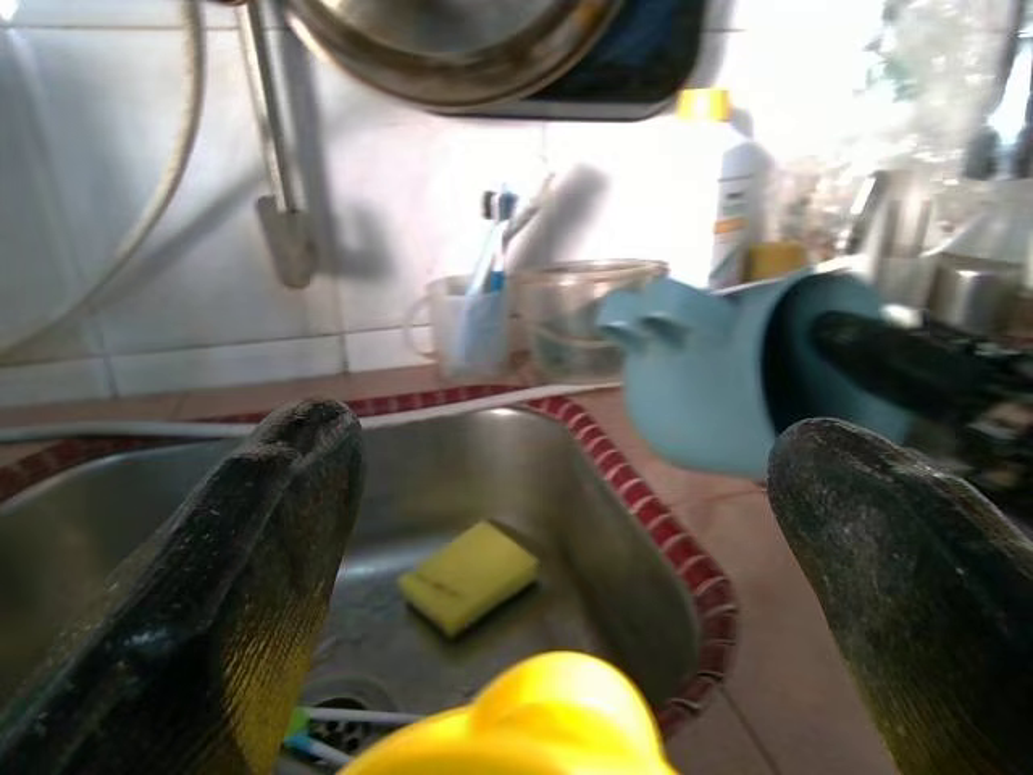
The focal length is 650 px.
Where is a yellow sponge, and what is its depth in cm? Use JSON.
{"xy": [481, 569], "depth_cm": 53.1}
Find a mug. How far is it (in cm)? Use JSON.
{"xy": [727, 370], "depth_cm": 23.2}
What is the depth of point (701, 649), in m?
0.292
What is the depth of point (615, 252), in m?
0.627
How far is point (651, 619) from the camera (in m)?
0.381
